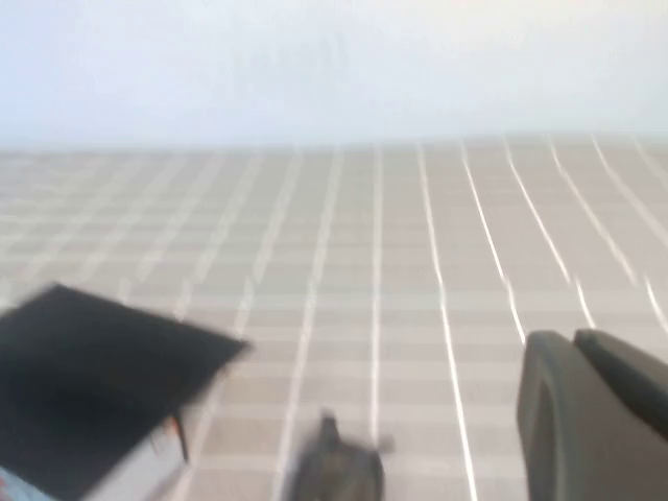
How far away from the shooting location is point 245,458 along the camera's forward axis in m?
0.342

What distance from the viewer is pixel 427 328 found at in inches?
17.46

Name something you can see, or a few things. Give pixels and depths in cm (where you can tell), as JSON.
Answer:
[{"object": "blurred glasses", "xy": [336, 471]}, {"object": "case", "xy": [95, 381], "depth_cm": 34.8}]

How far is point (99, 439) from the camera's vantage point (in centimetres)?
30.9

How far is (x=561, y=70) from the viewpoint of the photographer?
0.724 metres

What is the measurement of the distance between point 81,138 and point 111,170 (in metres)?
0.091

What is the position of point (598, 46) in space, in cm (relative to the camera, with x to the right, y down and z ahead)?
(30.5, -23.6, 70.8)

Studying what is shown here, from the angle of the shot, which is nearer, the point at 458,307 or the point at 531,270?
the point at 458,307

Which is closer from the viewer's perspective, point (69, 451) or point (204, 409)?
point (69, 451)

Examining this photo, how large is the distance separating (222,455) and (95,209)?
38.5cm

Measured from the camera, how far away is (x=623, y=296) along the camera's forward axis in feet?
1.539

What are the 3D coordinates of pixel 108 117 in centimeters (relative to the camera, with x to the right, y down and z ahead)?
(-27.0, -17.4, 78.5)

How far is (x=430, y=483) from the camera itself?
32.2cm

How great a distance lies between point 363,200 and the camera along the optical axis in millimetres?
644

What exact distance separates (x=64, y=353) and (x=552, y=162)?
0.560 m

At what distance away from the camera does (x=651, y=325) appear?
43.6cm

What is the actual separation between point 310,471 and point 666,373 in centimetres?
25.0

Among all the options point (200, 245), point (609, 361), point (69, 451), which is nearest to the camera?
point (609, 361)
